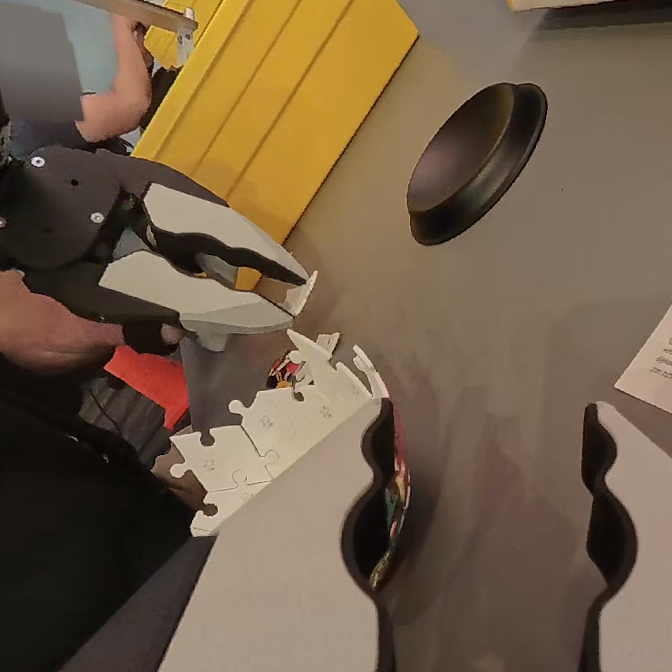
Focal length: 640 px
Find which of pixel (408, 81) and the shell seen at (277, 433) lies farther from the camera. pixel (408, 81)
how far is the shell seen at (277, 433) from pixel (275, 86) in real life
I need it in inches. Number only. 12.5
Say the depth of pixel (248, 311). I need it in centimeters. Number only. 36.5
